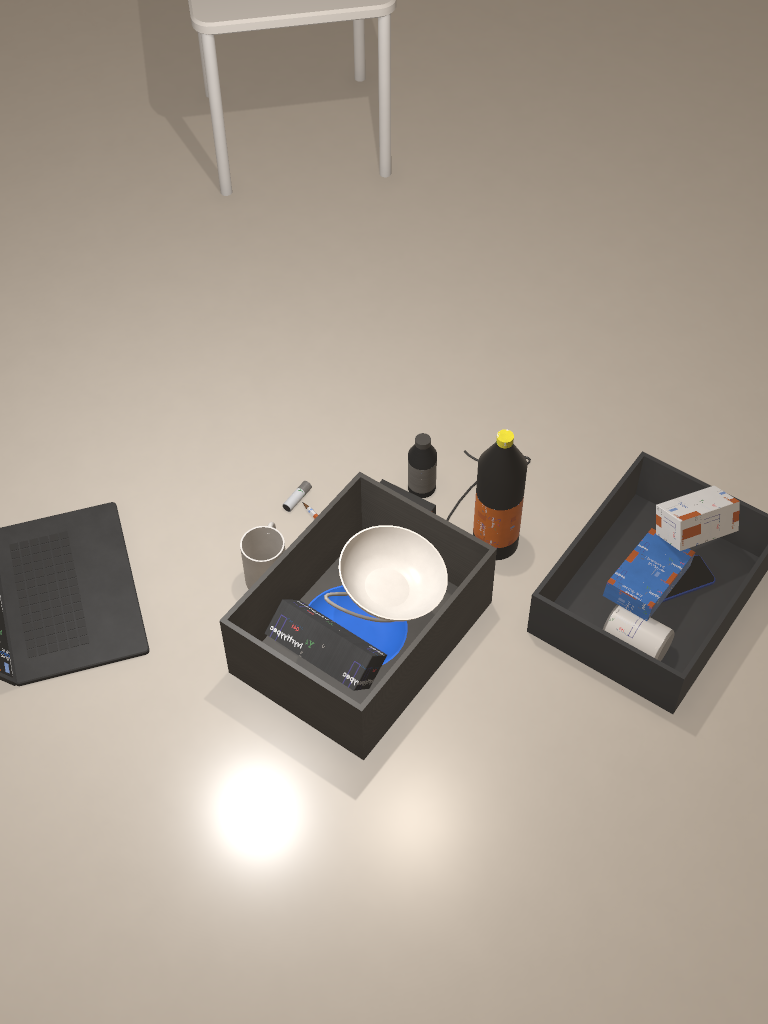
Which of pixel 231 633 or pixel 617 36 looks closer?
pixel 231 633

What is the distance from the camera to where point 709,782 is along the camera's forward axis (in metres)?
2.38

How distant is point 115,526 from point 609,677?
976 mm

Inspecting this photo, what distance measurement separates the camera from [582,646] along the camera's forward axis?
2.49 meters

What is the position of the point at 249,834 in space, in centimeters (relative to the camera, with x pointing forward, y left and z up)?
(233.3, 22.3, -53.4)

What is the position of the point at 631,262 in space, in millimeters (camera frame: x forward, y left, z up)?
(3163, -556, 560)

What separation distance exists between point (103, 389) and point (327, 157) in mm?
875

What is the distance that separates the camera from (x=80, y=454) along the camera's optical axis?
2.83 meters

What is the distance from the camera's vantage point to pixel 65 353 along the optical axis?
9.853ft

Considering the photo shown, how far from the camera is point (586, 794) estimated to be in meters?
2.37

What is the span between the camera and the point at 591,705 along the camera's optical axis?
2.48 meters

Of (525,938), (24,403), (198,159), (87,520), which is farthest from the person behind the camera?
(198,159)

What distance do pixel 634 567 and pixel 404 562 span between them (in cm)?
41.3

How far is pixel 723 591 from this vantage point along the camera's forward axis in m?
2.62

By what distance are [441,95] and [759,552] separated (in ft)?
5.04

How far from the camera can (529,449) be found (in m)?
2.83

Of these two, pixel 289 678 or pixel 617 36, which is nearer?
pixel 289 678
